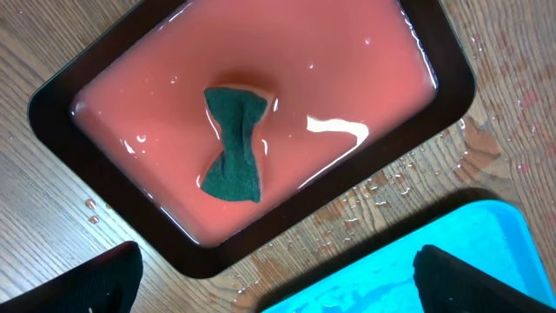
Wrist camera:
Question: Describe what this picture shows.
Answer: A dark-rimmed tray of pinkish liquid with a dark green piece in it sits on a wet wood-grain surface, next to a bright blue container and with black gripper tips at the bottom edge.

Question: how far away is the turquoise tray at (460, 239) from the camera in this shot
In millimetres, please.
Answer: Approximately 283 mm.

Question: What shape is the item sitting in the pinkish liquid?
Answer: It is shaped like a bow tie, narrow in the middle and wider at both ends.

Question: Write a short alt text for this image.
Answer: Overhead view of a green object in a tray of pink liquid beside a bright blue container on a splashed wood-grain surface.

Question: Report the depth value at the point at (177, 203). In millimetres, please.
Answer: About 252 mm from the camera.

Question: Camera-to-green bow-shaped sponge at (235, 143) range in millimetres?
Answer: That's 214 mm.

